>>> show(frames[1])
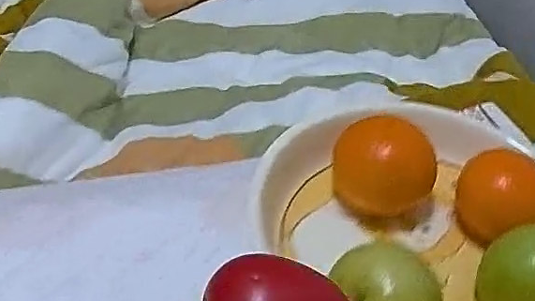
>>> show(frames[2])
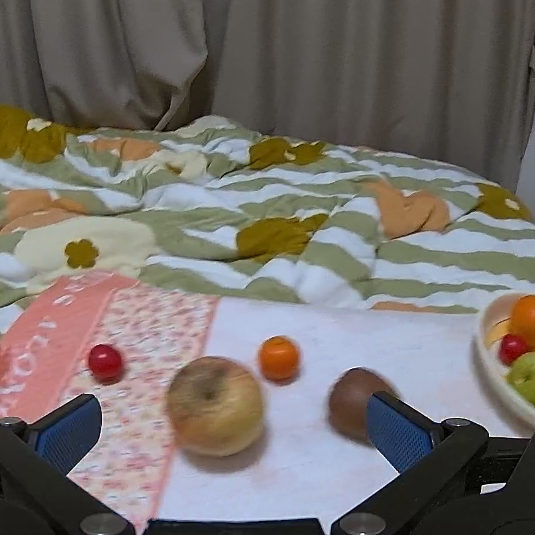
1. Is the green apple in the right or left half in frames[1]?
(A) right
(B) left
A
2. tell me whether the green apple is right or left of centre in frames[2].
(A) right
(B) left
A
